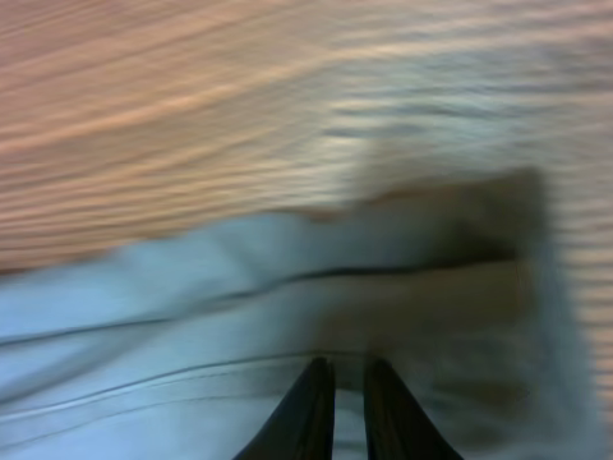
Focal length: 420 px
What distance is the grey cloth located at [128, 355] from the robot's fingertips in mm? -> 73 millimetres
